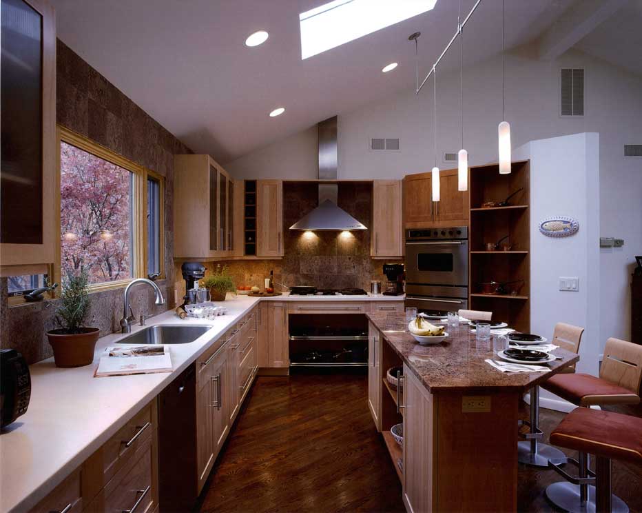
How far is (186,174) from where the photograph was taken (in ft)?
11.5

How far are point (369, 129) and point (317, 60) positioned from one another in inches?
78.5

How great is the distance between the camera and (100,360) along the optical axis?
1.74 meters

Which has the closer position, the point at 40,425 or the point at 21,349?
the point at 40,425

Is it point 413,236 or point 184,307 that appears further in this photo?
point 413,236

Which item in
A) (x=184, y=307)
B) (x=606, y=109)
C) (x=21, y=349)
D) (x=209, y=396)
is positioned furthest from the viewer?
(x=606, y=109)

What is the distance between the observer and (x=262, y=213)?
473cm

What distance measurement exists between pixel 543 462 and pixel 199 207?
10.9 feet

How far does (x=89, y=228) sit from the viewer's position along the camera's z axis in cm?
237

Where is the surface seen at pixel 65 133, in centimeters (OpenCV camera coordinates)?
(-134, -65, 202)

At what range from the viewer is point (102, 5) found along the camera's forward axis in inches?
69.9

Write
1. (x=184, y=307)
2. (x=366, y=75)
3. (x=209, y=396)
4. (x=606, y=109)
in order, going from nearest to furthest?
(x=209, y=396) → (x=184, y=307) → (x=366, y=75) → (x=606, y=109)

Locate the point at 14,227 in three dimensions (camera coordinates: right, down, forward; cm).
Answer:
(-84, -8, 106)

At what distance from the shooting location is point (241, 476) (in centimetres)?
243

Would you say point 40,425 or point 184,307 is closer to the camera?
point 40,425

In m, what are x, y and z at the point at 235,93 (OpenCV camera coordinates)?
(-0.71, -1.34, 3.17)

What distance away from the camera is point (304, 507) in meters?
2.15

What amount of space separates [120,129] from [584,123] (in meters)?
5.46

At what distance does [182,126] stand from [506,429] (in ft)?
10.7

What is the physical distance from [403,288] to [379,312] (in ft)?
5.36

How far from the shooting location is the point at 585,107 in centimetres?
503

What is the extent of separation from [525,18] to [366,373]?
14.4 ft

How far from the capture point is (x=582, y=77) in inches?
197
